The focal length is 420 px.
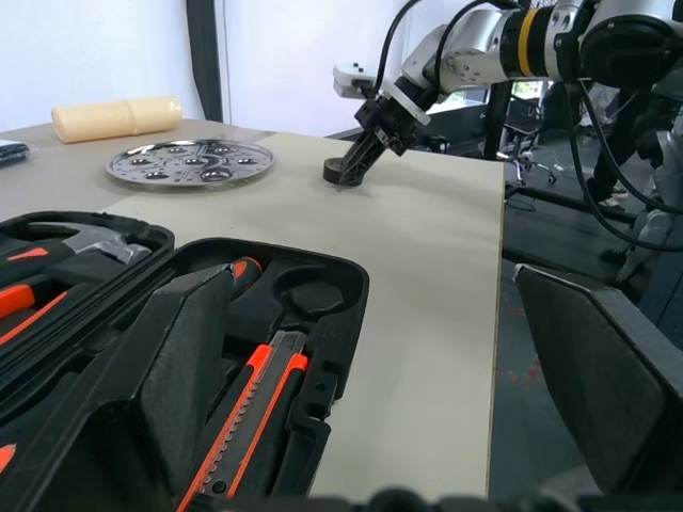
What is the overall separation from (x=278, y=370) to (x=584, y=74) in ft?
1.114

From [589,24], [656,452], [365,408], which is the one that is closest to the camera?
[656,452]

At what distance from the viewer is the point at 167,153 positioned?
0.562 meters

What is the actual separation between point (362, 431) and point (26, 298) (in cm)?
20.2

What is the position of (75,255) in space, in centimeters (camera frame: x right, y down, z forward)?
(-17.7, -0.3, 27.9)

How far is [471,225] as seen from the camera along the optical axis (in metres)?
0.412

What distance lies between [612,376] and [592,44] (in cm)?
33.6

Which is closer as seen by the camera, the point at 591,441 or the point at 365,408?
the point at 591,441

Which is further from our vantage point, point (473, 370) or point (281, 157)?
point (281, 157)

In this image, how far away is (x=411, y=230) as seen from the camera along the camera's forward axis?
15.49 inches

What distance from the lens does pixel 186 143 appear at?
60.0 centimetres

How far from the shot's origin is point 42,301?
243mm

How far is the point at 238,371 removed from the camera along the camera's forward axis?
0.211 metres

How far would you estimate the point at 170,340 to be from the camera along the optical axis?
0.067 meters

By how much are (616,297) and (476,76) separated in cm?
38.5

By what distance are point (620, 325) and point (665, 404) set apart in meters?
0.014

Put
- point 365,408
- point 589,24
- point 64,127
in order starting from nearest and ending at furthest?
1. point 365,408
2. point 589,24
3. point 64,127

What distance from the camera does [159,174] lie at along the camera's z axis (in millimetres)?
488

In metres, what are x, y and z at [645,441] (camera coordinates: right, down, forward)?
(0.046, 0.027, 0.062)

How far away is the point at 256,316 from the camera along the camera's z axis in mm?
241

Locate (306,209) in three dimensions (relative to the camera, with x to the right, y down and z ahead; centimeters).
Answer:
(-3.5, -5.0, 42.9)

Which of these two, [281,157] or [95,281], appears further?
[281,157]

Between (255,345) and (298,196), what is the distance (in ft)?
0.848
